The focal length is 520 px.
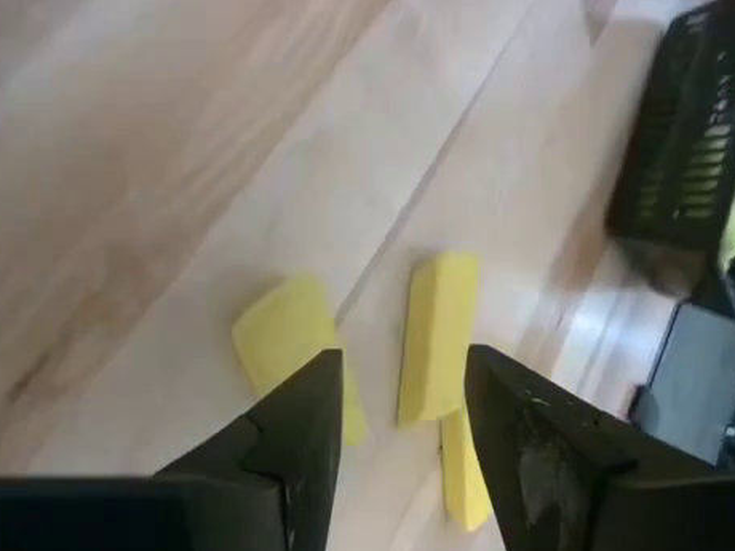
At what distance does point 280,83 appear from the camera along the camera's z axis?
117 millimetres

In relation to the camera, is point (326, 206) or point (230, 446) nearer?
point (230, 446)

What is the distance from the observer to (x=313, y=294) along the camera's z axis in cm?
13.1

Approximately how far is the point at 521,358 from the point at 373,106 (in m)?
0.133

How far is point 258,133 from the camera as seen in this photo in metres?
0.115

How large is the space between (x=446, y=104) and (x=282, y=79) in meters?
0.061

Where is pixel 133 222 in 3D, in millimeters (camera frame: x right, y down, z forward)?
(-45, -10, 99)

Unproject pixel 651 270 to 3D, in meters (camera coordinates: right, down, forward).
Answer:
(0.154, -0.003, 0.281)

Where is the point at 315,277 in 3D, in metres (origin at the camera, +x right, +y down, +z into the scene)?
(-0.013, 0.000, 0.133)

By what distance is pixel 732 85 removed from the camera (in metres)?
0.242

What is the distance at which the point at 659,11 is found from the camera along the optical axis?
267mm

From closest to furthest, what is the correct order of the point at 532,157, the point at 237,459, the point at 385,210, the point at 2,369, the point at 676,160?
the point at 237,459 < the point at 2,369 < the point at 385,210 < the point at 532,157 < the point at 676,160

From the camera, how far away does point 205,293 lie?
11.2cm

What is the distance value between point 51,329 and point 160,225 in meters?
0.027

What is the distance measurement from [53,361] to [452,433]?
0.131m

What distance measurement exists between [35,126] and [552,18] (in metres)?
0.180

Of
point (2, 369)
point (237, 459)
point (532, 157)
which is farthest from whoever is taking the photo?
point (532, 157)

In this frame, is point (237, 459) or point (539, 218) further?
point (539, 218)

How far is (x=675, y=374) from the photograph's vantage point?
1.342 feet

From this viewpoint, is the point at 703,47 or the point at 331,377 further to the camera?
the point at 703,47

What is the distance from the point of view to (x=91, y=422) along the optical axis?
0.326 ft

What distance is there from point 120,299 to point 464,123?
0.116m

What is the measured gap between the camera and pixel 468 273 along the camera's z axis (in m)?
0.163
